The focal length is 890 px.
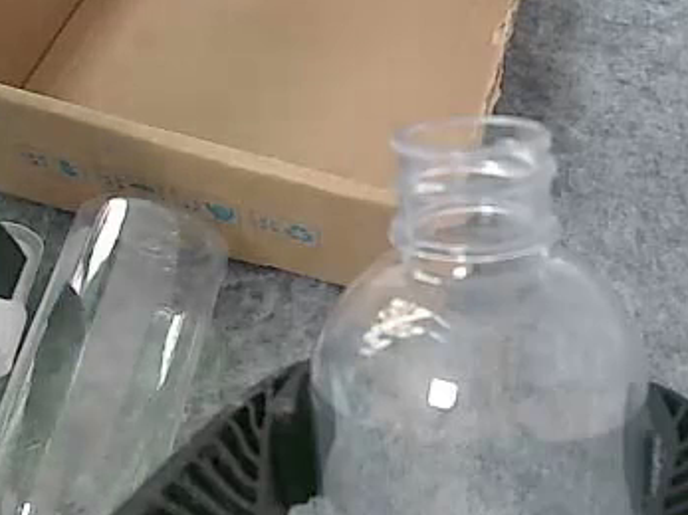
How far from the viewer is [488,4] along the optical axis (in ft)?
1.141

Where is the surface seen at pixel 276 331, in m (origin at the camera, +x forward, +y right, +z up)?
(0.277, -0.020, -0.023)

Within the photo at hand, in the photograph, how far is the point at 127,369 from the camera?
0.894ft

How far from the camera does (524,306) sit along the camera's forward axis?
0.115 m

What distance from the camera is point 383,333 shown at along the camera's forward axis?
0.119m

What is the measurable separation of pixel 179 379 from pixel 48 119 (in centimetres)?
8.1

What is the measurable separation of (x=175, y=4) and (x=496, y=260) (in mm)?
269

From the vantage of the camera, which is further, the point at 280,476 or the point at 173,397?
the point at 173,397

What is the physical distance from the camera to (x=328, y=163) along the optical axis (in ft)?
1.018

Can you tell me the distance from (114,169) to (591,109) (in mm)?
168

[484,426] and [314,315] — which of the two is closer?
[484,426]

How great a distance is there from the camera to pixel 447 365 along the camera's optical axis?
0.374 ft

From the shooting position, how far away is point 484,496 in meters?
0.113

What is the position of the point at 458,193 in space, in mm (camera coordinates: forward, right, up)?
(114, 15, 8)

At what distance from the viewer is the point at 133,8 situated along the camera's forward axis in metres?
0.352

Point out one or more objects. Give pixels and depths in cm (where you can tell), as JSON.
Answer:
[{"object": "upright clear bottle", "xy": [470, 347]}, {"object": "box", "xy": [312, 50], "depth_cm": 33.9}]

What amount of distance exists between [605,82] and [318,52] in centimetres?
10.9

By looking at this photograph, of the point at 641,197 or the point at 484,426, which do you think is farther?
the point at 641,197
